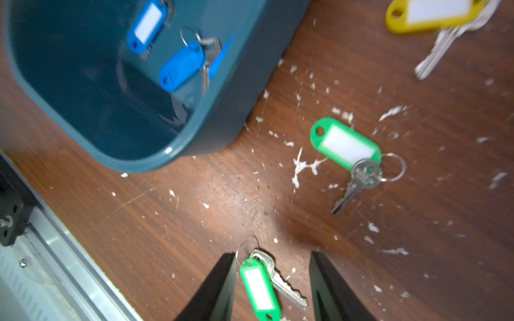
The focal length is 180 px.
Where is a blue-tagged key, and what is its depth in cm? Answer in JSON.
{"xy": [184, 64], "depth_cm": 15.1}
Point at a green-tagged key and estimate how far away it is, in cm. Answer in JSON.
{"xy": [254, 273], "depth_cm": 13.6}
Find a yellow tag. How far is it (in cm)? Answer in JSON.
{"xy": [411, 16], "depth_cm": 10.9}
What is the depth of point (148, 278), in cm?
17.0
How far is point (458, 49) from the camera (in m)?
0.107
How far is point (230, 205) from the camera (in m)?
0.147
